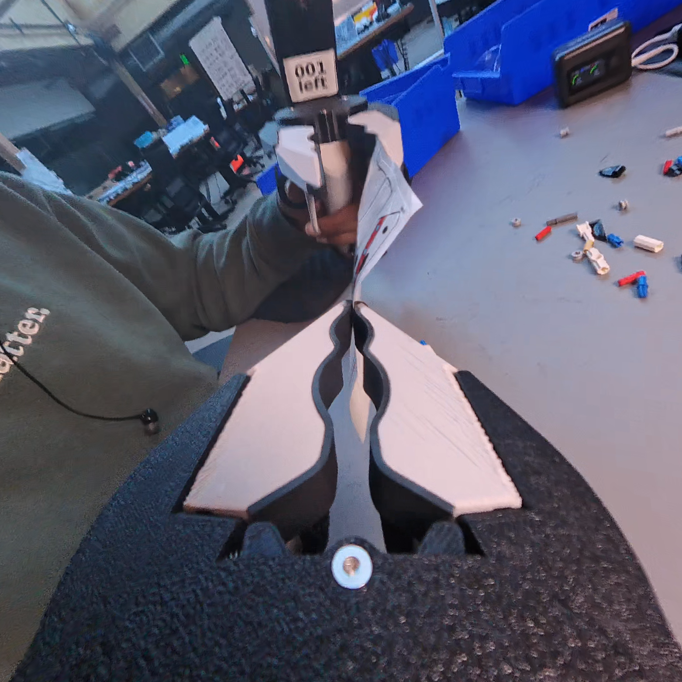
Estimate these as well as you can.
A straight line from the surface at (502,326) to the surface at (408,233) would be 8 inches long.
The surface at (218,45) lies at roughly 79 inches from the camera.
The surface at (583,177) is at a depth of 13 inches.
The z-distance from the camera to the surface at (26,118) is 196 inches.
